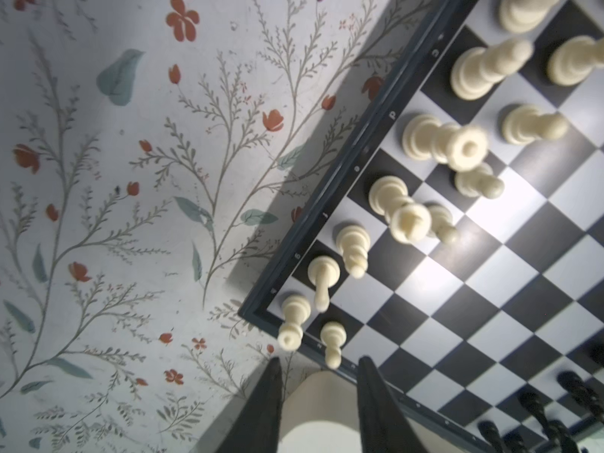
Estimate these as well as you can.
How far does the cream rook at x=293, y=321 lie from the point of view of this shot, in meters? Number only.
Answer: 0.141
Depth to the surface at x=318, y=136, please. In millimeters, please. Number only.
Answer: 140
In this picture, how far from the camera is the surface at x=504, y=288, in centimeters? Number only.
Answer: 13.5
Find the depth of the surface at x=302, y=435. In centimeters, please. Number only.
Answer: 16.3
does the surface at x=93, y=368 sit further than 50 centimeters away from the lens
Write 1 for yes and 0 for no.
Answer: 0
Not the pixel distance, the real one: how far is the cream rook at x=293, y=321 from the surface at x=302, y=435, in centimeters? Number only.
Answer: 8.0
